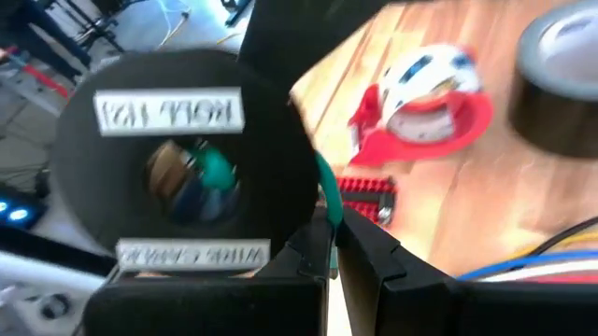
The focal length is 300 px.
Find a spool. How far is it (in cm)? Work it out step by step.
Pixel: (98, 162)
Opposite edges: (54, 146), (314, 155)
Size in pixels = sqrt((314 - 54)^2 + (155 - 146)^2) = 260 px
Actual size: about 5.7 cm
Depth = focal length * actual size / size in pixels = 300 * 5.7 / 260 = 6.6 cm
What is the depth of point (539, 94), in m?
0.221
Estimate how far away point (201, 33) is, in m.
2.713
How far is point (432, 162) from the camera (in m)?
0.292
